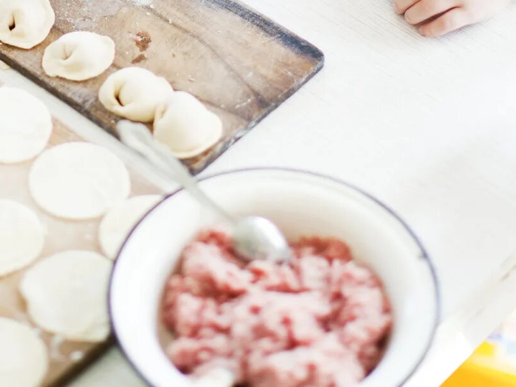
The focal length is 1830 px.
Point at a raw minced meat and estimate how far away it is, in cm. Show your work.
Position in the image: (278, 318)
Edge pixels: (164, 305), (388, 332)
Apparent span = sqrt((388 - 164)**2 + (332 - 305)**2) = 226 px
Actual span ~ 15.9 cm
Distance from the camera = focal length * actual span / apparent span = 1830 * 15.9 / 226 = 128.7 cm
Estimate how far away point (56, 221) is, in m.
1.399
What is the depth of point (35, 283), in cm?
136.0
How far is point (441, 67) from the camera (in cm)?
152.7
